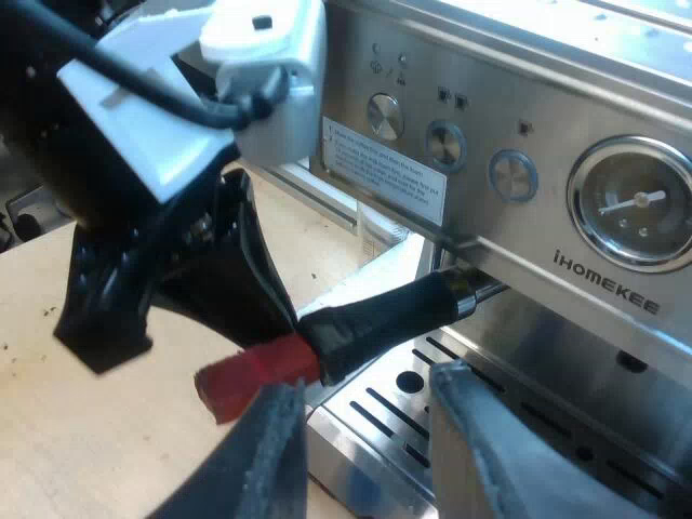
Input: Let me know the depth of the handle at pixel 378,314. Answer in cm.
Output: Approximately 28.3 cm.
Input: How far is the machine at pixel 508,97 from me, looking through this camera in cm?
Output: Close to 22.6 cm.
Input: If you measured from the camera, would the sticker at pixel 384,162 or pixel 584,313 be closer?
Output: Pixel 584,313 is nearer the lens.
